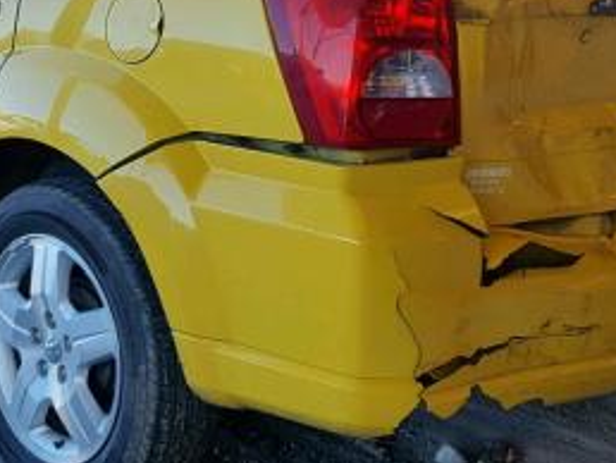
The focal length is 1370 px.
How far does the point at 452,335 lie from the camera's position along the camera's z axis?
2.89 meters

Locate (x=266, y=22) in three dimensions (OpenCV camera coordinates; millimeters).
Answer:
(-86, -436, 2848)

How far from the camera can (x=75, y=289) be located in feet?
11.3

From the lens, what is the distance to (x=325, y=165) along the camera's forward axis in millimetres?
2795

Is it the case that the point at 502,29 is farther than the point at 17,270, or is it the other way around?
the point at 17,270

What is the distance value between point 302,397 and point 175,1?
90 cm

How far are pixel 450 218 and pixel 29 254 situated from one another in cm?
118

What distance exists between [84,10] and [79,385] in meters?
0.93

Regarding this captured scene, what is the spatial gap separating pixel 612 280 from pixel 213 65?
1018 millimetres

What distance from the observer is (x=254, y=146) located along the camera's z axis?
2.89 metres

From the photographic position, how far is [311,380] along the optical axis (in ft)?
9.50

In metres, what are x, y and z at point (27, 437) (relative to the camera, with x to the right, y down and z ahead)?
(-0.72, 0.53, 3.54)

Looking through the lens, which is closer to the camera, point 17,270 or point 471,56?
point 471,56

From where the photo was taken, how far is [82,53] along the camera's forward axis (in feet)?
10.5

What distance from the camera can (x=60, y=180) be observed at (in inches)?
132

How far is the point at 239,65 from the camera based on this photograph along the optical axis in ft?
9.46

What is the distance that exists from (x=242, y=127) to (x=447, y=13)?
49 centimetres

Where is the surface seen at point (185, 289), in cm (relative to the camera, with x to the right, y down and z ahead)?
(-27, 13, 301)

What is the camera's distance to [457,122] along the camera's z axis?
2.92 metres

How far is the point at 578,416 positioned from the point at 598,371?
1.11 meters
